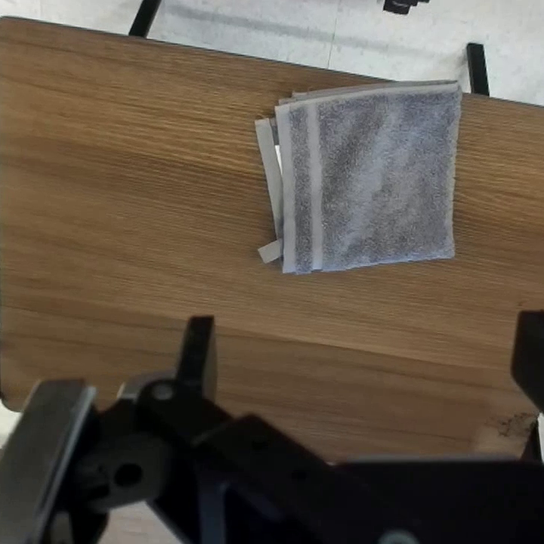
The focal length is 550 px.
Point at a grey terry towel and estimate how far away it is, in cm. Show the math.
Location: (366, 138)
Edge pixels: (367, 87), (375, 264)
Size in the image = sqrt((375 - 367)^2 + (264 - 87)^2) = 177 px
Actual size ≈ 17.2 cm
Distance = focal length * actual size / size in the image = 550 * 17.2 / 177 = 53.4 cm
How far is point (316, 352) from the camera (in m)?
0.62
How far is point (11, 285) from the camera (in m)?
0.61
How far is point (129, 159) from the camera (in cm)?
54.5
